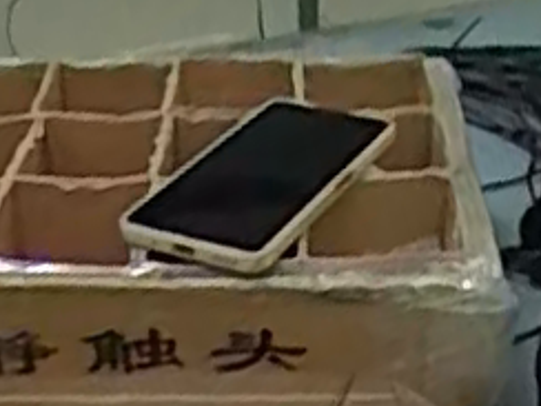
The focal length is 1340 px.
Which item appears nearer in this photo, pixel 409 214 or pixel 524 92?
pixel 409 214

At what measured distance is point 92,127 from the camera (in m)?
0.77

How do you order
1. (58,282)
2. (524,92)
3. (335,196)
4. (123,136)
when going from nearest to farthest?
(58,282), (335,196), (123,136), (524,92)

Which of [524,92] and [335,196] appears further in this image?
[524,92]

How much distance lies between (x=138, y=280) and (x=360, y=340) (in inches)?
4.18

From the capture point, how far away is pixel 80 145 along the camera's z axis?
0.76 metres

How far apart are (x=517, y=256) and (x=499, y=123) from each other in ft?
0.76

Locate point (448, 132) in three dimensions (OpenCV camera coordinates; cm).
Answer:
(9.9, -3.9, 74.7)

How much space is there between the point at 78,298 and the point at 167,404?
0.07 m

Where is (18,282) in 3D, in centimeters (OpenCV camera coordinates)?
(-11.5, 3.6, 61.1)

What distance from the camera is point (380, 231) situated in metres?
0.69

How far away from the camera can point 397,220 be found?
69.9 cm

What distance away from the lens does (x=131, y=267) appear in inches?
24.20

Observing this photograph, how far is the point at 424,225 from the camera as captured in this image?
70.8cm

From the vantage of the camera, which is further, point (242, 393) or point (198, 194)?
point (198, 194)

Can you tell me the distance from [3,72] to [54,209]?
0.679 feet

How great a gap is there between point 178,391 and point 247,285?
2.51 inches

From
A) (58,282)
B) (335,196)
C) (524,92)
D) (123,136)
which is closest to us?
(58,282)

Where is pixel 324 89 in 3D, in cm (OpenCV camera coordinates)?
(3.3, -6.9, 82.5)

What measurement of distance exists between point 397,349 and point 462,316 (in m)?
0.03

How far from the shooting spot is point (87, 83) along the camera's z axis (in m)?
0.83

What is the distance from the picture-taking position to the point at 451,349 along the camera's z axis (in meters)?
0.63

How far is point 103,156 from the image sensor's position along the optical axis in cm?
76.9
